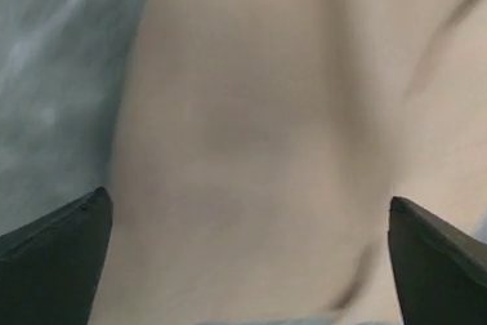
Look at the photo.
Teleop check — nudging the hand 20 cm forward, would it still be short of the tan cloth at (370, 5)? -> No.
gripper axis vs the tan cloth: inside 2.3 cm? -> No.
